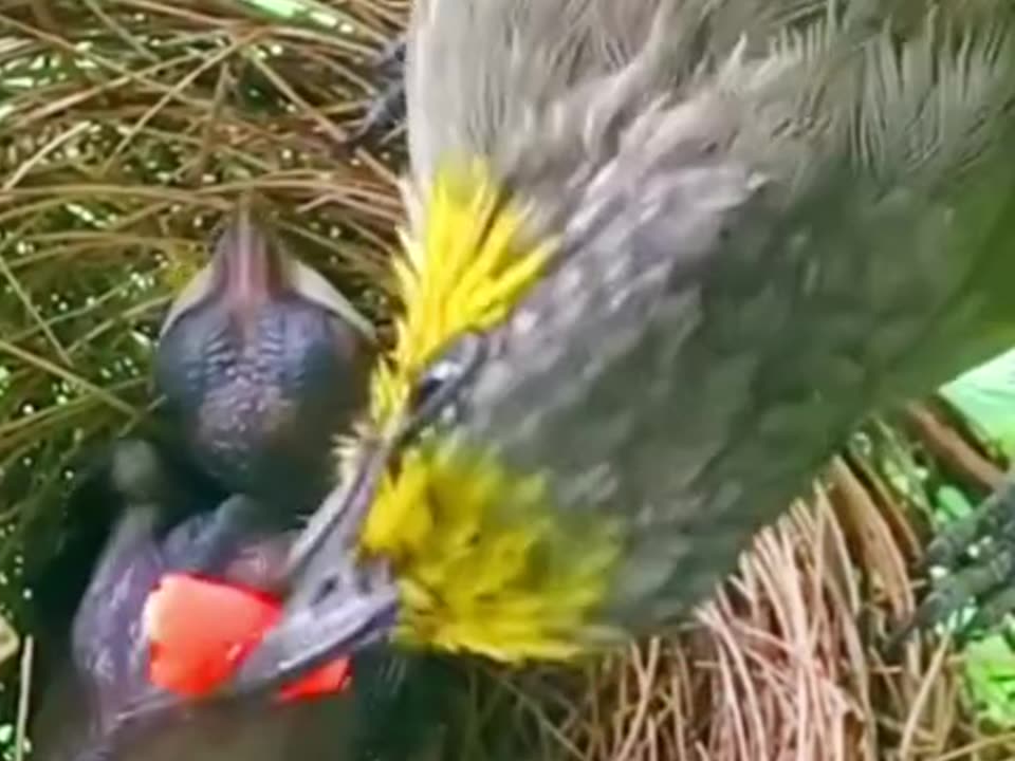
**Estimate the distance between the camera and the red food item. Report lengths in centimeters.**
25.8 cm or so.

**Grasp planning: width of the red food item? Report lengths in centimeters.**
Just about 0.7 cm.

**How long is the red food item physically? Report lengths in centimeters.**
Maybe 1.3 cm.

